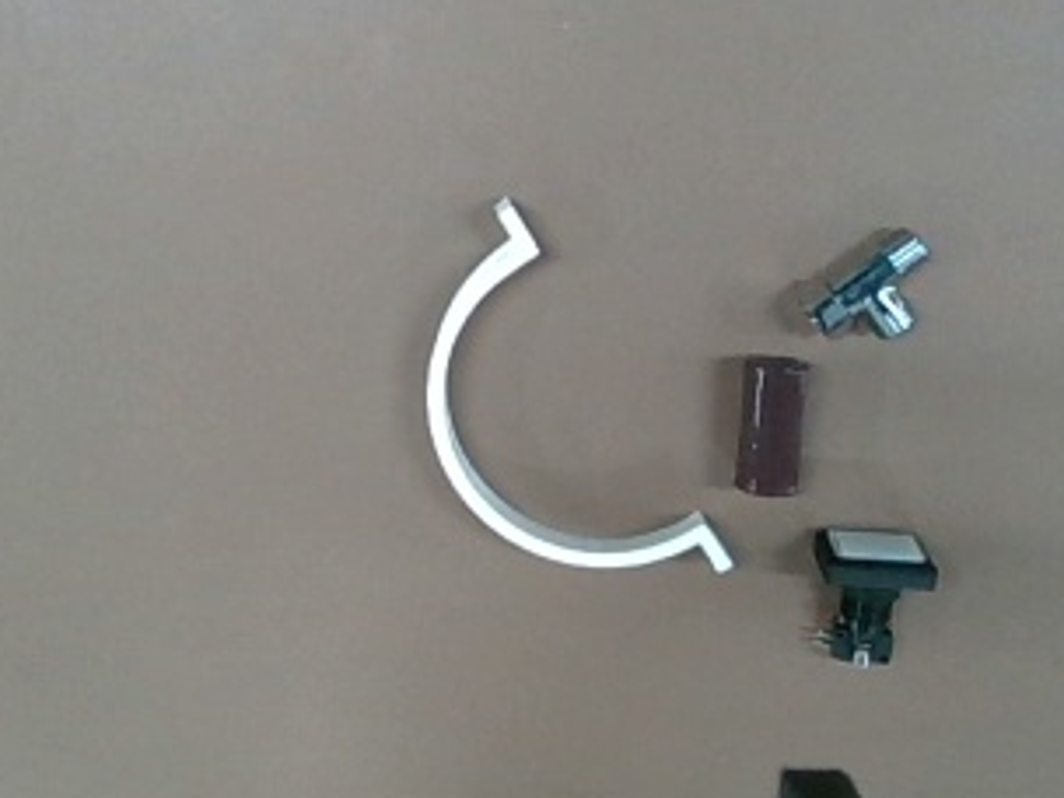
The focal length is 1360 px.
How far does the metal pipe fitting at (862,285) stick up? 1.9 cm
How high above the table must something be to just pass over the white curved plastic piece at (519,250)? 2.3 cm
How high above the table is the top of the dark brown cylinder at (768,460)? 2.6 cm
